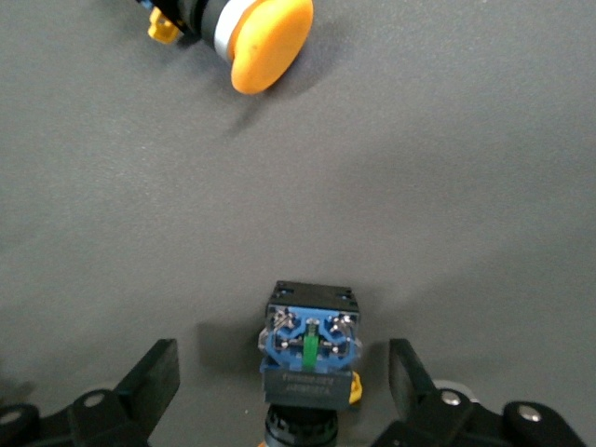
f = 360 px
Depth reading at pixel (364, 417) in inches? 6.3 inches
How much farther into the scene does pixel (218, 396) lie than pixel (561, 426) in inches? 2.7 inches
depth from camera for pixel (359, 56)
Use inches. 5.4 inches
How far into the scene is pixel (161, 43), counting from the camera in inches? 5.5 inches
Pixel (218, 396) and pixel (52, 60): distance in inches? 6.2 inches
Estimate how far from the lens pixel (479, 160) is. Use inches. 5.6 inches
please estimate depth for pixel (52, 60)
Use inches. 5.6 inches
